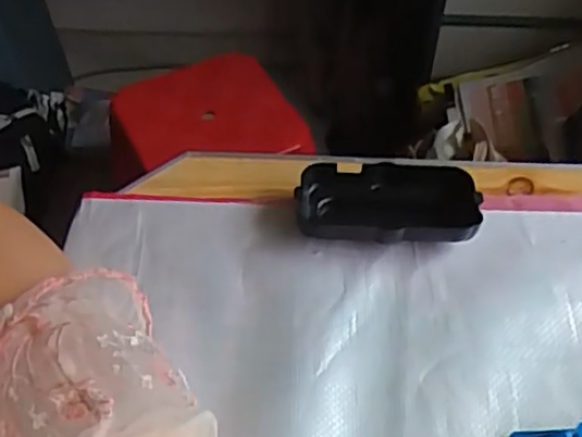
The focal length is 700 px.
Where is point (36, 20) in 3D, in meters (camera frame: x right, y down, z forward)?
(-0.580, -0.452, 1.595)

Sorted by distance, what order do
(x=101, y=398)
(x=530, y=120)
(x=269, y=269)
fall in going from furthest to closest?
(x=530, y=120) → (x=269, y=269) → (x=101, y=398)

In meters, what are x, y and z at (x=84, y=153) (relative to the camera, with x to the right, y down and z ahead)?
(-0.421, -0.131, 1.424)

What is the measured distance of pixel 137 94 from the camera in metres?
1.203

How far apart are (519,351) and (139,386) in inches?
8.51

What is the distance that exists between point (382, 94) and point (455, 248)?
122.1 cm

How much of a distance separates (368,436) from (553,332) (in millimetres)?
127

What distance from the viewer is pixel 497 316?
16.18 inches

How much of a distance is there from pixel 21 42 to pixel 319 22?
630mm

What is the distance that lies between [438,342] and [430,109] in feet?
3.178

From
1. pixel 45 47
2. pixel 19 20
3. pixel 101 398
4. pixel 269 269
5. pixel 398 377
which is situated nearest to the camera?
pixel 101 398

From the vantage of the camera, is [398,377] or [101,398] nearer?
[101,398]

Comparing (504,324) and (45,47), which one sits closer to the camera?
(504,324)

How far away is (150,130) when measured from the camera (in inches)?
47.73

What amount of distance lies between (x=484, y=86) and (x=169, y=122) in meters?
0.545

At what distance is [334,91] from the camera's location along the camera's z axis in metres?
1.649

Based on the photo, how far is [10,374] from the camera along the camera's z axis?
299 mm

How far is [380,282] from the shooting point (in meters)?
0.422

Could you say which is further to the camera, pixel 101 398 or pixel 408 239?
pixel 408 239

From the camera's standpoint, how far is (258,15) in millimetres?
1507

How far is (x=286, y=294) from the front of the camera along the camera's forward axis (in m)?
0.417

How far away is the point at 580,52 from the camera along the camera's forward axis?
4.078 feet

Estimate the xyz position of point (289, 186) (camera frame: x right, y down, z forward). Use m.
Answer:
(-0.001, -0.021, 0.467)
